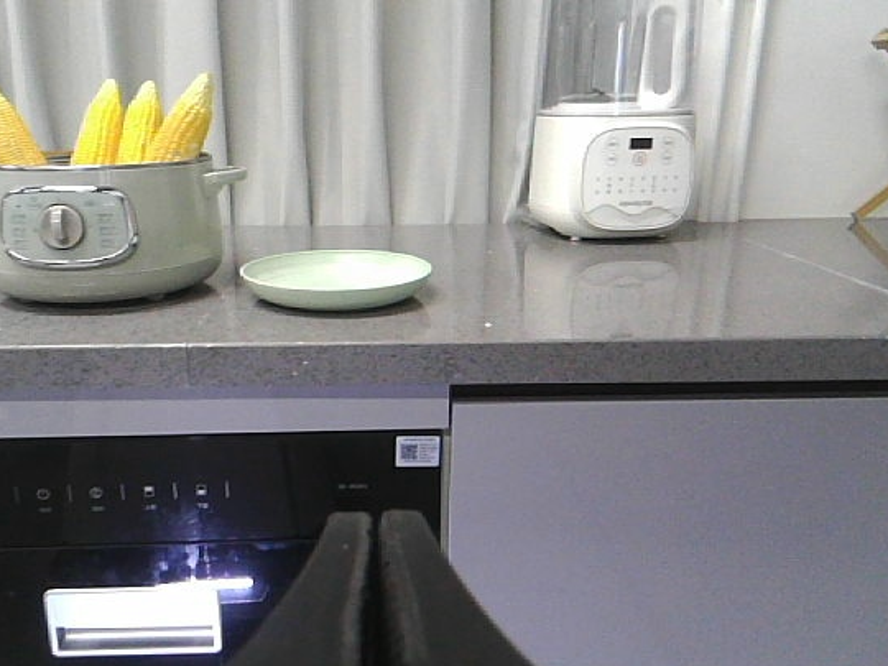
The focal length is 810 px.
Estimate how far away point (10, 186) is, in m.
0.743
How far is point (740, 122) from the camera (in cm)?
124.5
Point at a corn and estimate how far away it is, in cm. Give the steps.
Pixel: (102, 122)
Endpoints: (82, 119), (121, 127)
Size in pixels = √((121 − 82)² + (127 − 119)²) = 40 px
Physical size ≈ 4.4 cm
Distance from the camera = focal length × physical size / size in pixels = 810 × 4.4 / 40 = 89.1 cm
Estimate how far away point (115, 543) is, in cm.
77.8
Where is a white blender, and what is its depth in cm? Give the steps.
Pixel: (614, 124)
Endpoints: (537, 118), (693, 119)
Size in pixels = √((693 − 537)² + (119 − 118)²) = 156 px
Physical size ≈ 20.5 cm
Distance from the camera = focal length × physical size / size in pixels = 810 × 20.5 / 156 = 106.4 cm
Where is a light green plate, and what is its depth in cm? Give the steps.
Pixel: (375, 275)
Endpoints: (244, 280), (425, 280)
Size in pixels = 425 − 244 = 181 px
Physical size ≈ 18.6 cm
Distance from the camera = focal length × physical size / size in pixels = 810 × 18.6 / 181 = 83.2 cm
